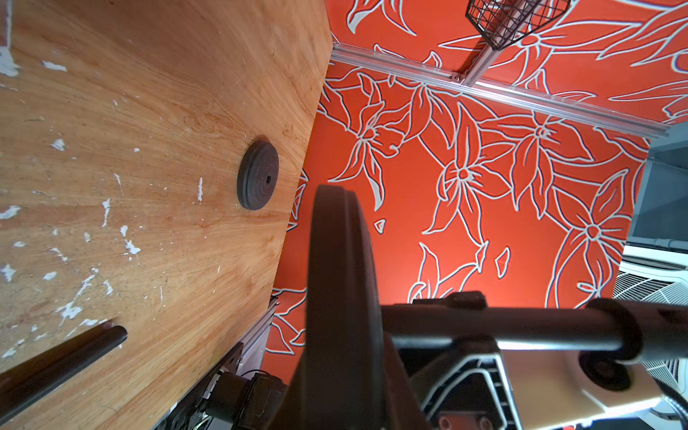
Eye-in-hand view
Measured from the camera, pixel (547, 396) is 6.5 in away.
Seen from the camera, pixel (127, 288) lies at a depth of 8.9 in.
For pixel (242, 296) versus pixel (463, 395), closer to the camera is pixel (463, 395).
